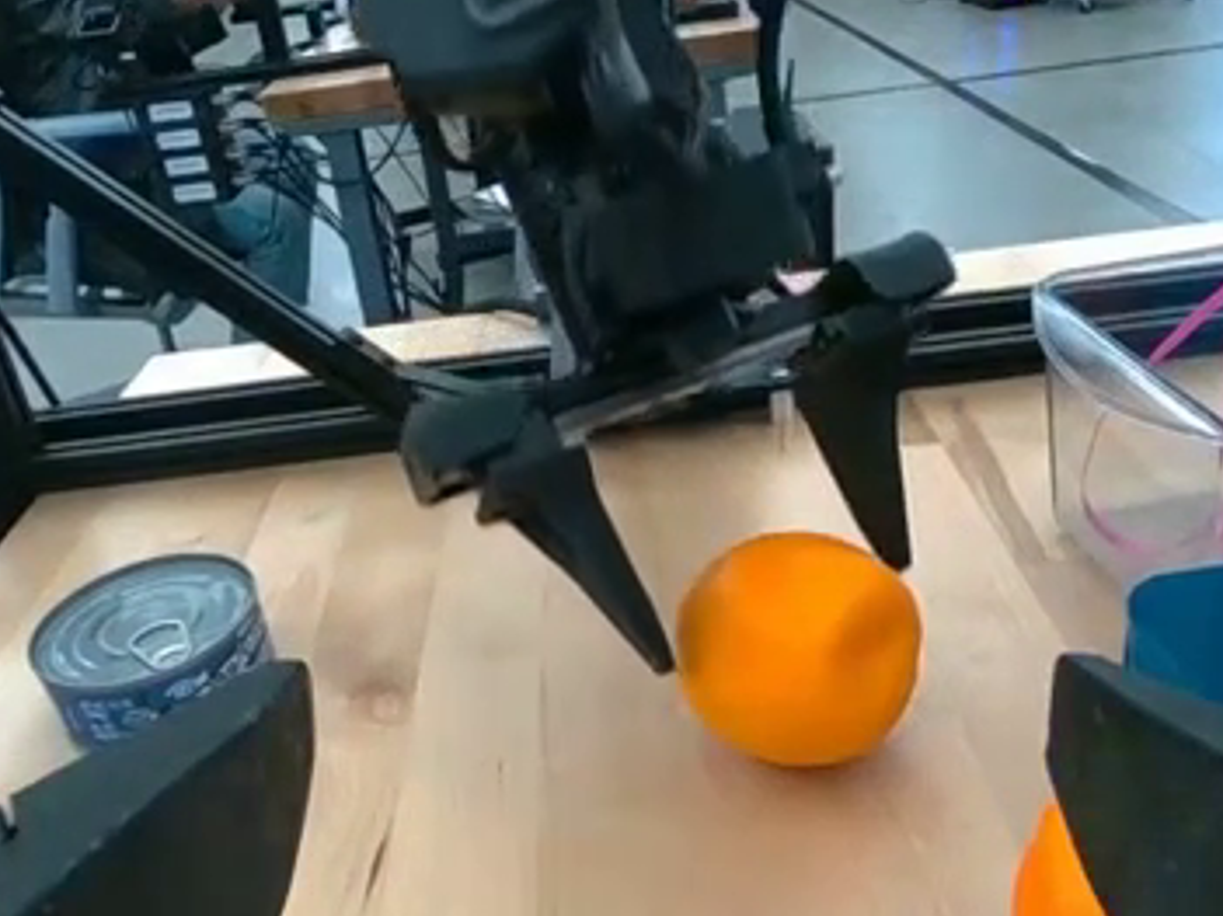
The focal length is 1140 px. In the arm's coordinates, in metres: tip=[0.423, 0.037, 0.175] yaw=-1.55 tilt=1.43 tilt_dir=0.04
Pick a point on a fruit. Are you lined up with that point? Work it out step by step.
Fruit: pixel (803, 649)
Spot straight below the gripper: below the image
Offset right in the image ≈ 0.035 m
Offset up in the image ≈ 0.188 m
Image right, in the arm's axes = (cos(yaw), sin(yaw)) = (cos(-1.55), sin(-1.55)) = (0.021, -1.000)
Image up, in the arm's axes = (-sin(yaw), cos(yaw)) = (1.000, 0.021)
Move = offset right × image right + offset up × image up = 0.035 × (0.021, -1.000) + 0.188 × (1.000, 0.021) = (0.189, -0.031) m
Target = tip + move = (0.423, 0.037) + (0.189, -0.031) = (0.612, 0.006) m
Distance to move = √(0.189² + (-0.031)²) = 0.192 m
Lined up (within 0.02 m)? 0.192 ≥ 0.02, so no
